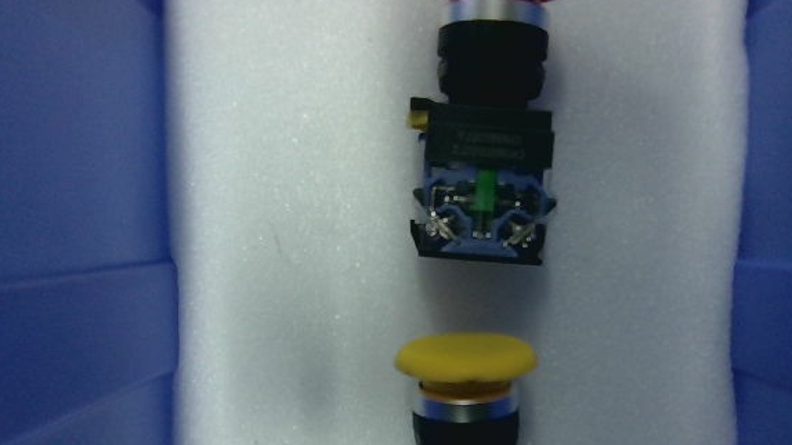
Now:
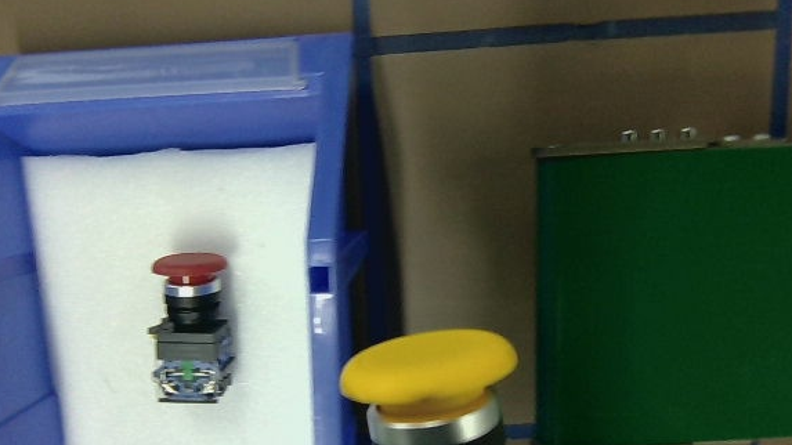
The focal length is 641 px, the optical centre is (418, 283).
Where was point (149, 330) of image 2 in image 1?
[411, 103]
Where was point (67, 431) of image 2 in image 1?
[185, 341]
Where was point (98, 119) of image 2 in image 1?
out of view
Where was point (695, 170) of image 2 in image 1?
out of view
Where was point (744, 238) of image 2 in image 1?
out of view
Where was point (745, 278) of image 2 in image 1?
out of view
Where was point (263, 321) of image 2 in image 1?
[594, 133]
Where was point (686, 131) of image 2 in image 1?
out of view
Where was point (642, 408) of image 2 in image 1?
out of view
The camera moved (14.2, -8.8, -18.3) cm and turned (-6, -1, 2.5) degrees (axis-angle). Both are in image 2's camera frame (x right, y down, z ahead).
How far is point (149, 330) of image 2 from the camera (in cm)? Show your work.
Same point in image 1: (411, 103)
Lens distortion: small
With the camera's turn undone = (411, 103) rotated by (6, 1, -2.5) degrees = (413, 28)
Parallax in y = 28 - 330 = -302 px
Pixels from centre = 28 - 283 = -255 px
Depth = (focal length * move down - pixels from centre * move ahead) / parallax = (641 * (-8.8) - (-255) * (-18.3)) / (-302) = (-5640.8 - 4666.5) / (-302) = -10307.3 / (-302) = 34.1 cm
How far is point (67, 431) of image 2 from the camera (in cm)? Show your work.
Same point in image 1: (185, 341)
Lens distortion: small
With the camera's turn undone = (185, 341) rotated by (6, 1, -2.5) degrees = (200, 283)
Parallax in y = 283 - 431 = -148 px
Pixels from centre = 283 - 283 = 0 px
Depth = (focal length * move down - pixels from centre * move ahead) / parallax = (641 * (-8.8) - 0 * (-18.3)) / (-148) = (-5640.8 - 0) / (-148) = -5640.8 / (-148) = 38.1 cm
